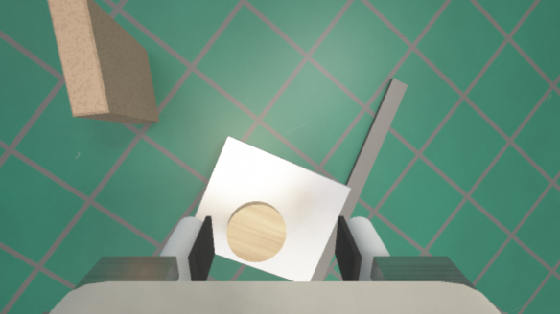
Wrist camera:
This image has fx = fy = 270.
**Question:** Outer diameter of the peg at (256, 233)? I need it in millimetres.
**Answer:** 31

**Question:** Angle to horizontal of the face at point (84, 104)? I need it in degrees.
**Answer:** 0

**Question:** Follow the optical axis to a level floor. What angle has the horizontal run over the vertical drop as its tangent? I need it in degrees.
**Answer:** 10

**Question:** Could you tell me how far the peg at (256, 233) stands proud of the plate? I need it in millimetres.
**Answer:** 8

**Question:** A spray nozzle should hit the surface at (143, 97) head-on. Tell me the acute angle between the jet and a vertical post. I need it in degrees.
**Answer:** 90

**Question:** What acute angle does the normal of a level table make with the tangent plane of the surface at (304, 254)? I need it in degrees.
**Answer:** 90

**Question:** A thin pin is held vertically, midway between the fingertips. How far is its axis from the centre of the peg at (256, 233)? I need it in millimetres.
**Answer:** 10

